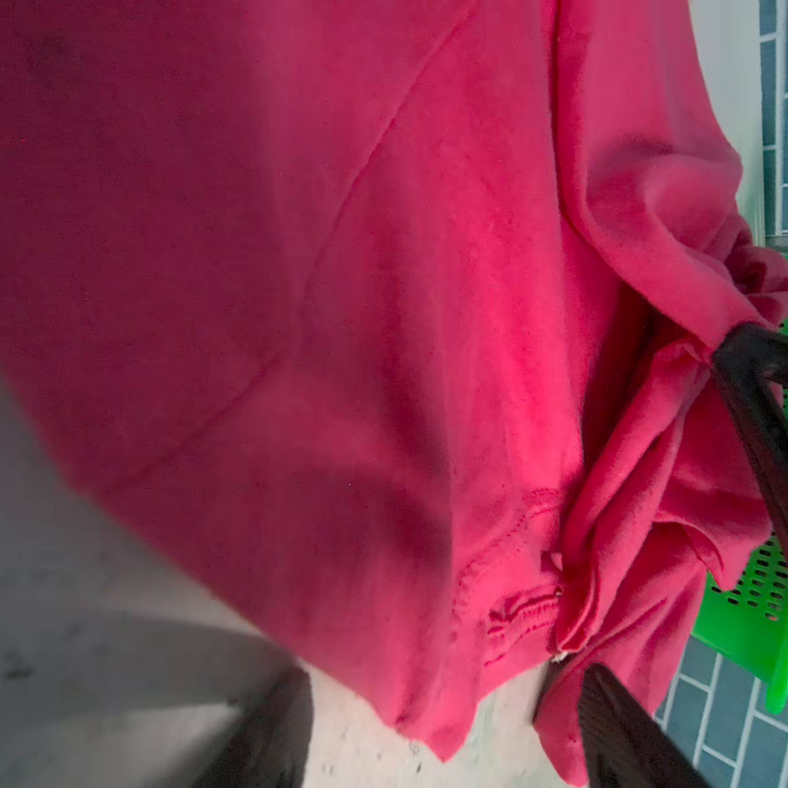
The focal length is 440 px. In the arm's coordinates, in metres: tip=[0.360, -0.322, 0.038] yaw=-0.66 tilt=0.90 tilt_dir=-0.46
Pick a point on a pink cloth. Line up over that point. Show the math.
Pink cloth: at (350, 264)
Spot straight below the gripper: (386, 649)
Offset right in the image ≈ 0.001 m
Offset up in the image ≈ 0.080 m
Image right, in the arm's axes = (cos(yaw), sin(yaw)) = (cos(-0.66), sin(-0.66)) = (0.790, -0.613)
Image up, in the arm's axes = (-sin(yaw), cos(yaw)) = (0.613, 0.790)
Move = offset right × image right + offset up × image up = 0.001 × (0.790, -0.613) + 0.080 × (0.613, 0.790) = (0.050, 0.063) m
Target = tip + move = (0.360, -0.322) + (0.050, 0.063) = (0.410, -0.259) m
Distance to move = √(0.050² + 0.063²) = 0.080 m
Lined up to begin with (within 0.02 m)? 0.080 ≥ 0.02, so no
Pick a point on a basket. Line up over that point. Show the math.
Basket: at (754, 619)
Spot straight below the gripper: (386, 649)
Offset right in the image ≈ 0.295 m
Offset up in the image ≈ -0.145 m (as if seen from straight overhead; perspective puts the point's pixel above the landing spot)
Image right, in the arm's axes = (cos(yaw), sin(yaw)) = (cos(-0.66), sin(-0.66)) = (0.790, -0.613)
Image up, in the arm's axes = (-sin(yaw), cos(yaw)) = (0.613, 0.790)
Move = offset right × image right + offset up × image up = 0.295 × (0.790, -0.613) + (-0.145) × (0.613, 0.790) = (0.144, -0.295) m
Target = tip + move = (0.360, -0.322) + (0.144, -0.295) = (0.504, -0.617) m
Distance to move = √(0.144² + (-0.295)²) = 0.328 m
Lined up to begin with (within 0.02 m)? 0.328 ≥ 0.02, so no
